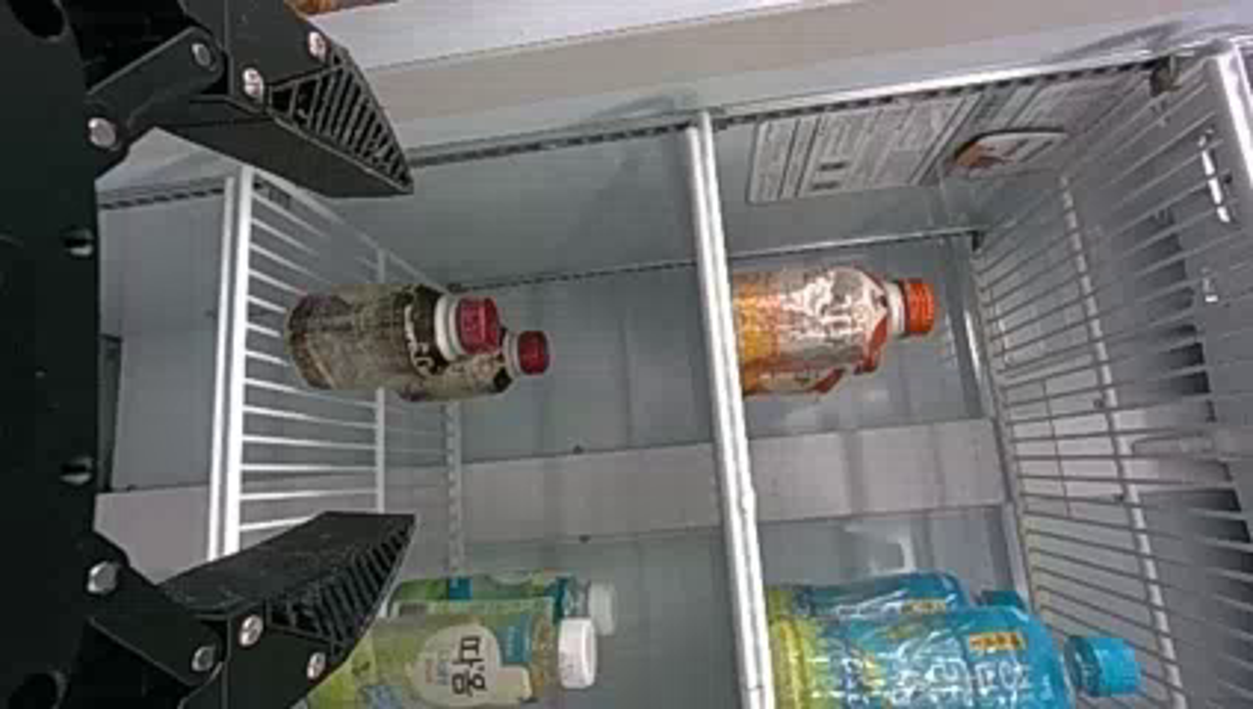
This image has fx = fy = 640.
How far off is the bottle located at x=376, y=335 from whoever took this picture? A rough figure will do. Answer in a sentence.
The depth is 16 inches.
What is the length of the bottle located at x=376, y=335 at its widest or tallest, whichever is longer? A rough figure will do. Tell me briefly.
5 inches or so.
